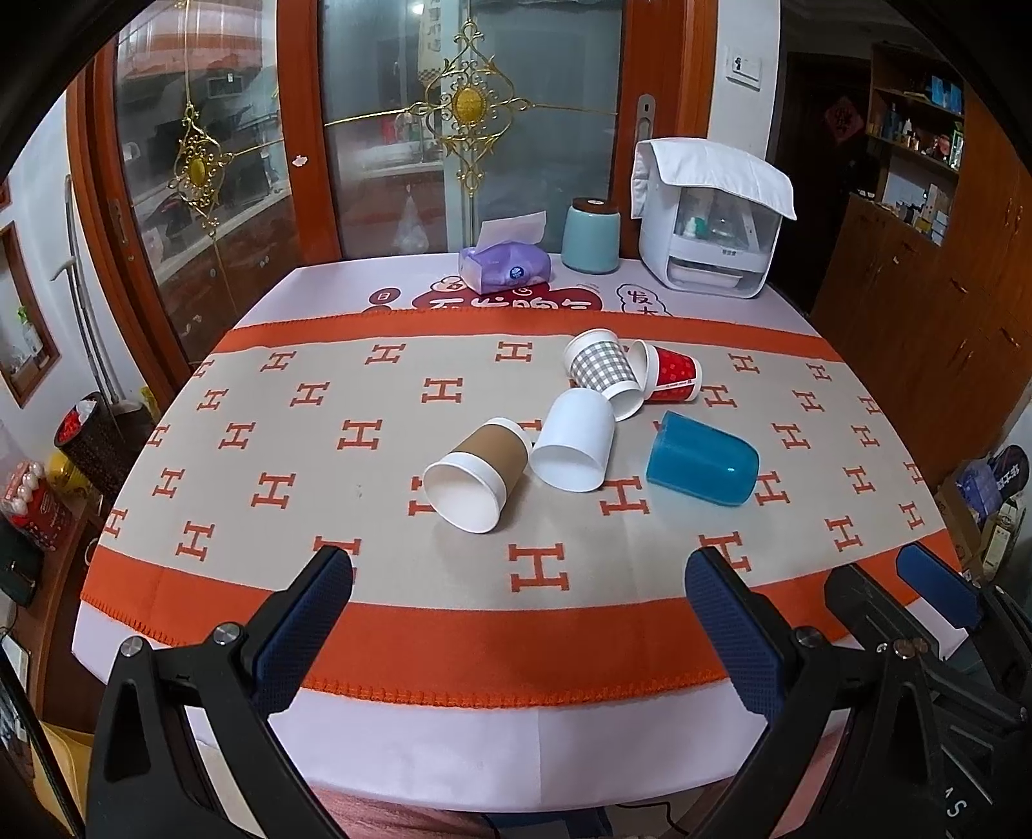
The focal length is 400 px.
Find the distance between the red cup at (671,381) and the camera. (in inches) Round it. 16
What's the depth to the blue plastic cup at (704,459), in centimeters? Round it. 33
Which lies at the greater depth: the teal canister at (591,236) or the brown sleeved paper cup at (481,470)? teal canister
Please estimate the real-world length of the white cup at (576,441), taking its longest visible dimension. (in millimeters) 101
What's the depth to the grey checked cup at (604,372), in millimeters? 401
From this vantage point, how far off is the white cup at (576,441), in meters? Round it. 0.33
